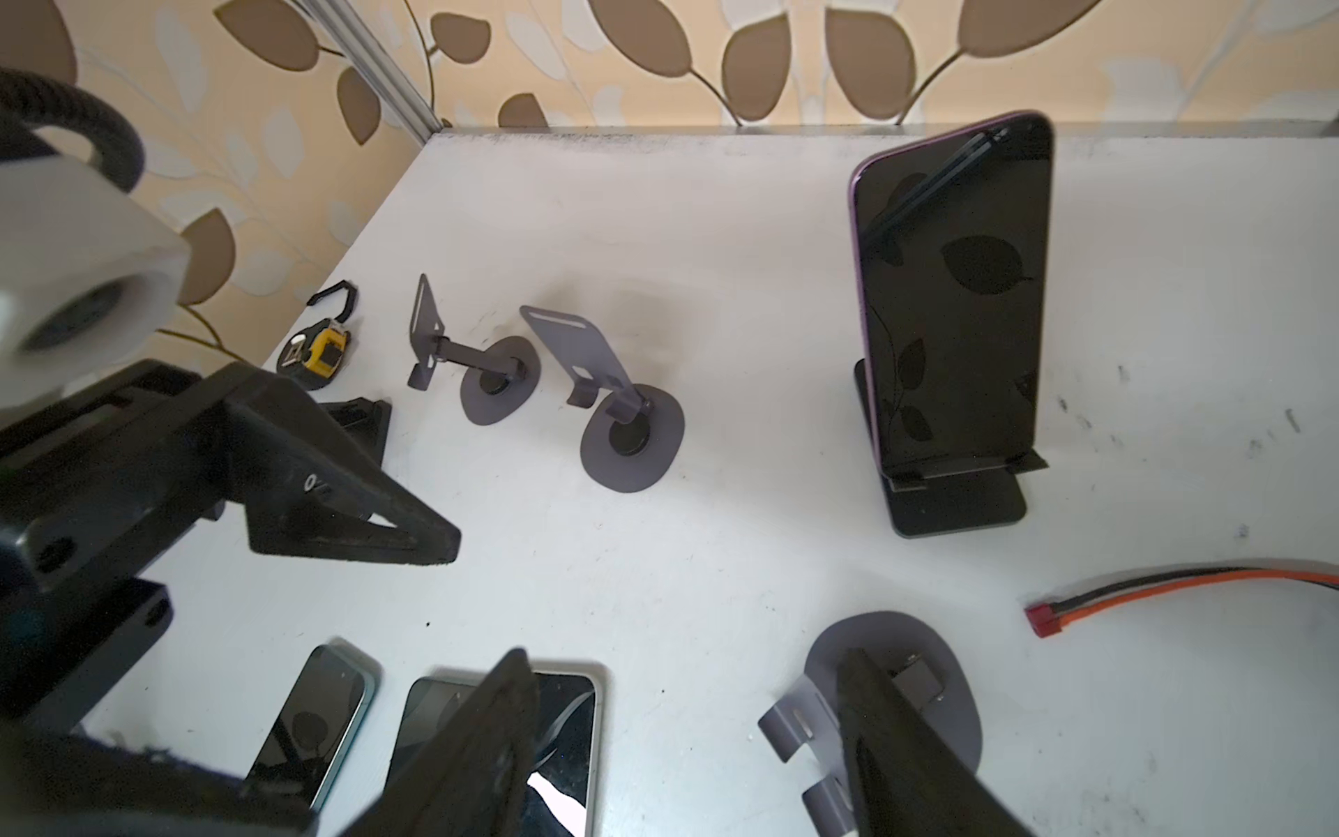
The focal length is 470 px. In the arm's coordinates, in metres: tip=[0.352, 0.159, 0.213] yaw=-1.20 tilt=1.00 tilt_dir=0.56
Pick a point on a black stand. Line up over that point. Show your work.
Black stand: pixel (964, 505)
Spot straight below the gripper: (783, 680)
Offset right in the image ≈ 0.112 m
Offset up in the image ≈ 0.082 m
Image right, in the arm's axes = (cos(yaw), sin(yaw)) = (cos(-1.20), sin(-1.20)) = (0.362, -0.932)
Image up, in the arm's axes = (-sin(yaw), cos(yaw)) = (0.932, 0.362)
Move = offset right × image right + offset up × image up = 0.112 × (0.362, -0.932) + 0.082 × (0.932, 0.362) = (0.117, -0.075) m
New position = tip + move = (0.352, 0.159) + (0.117, -0.075) = (0.469, 0.084) m
Length of the move = √(0.117² + (-0.075)²) = 0.139 m
Lined up before moving (within 0.02 m)? 0.139 ≥ 0.02, so no
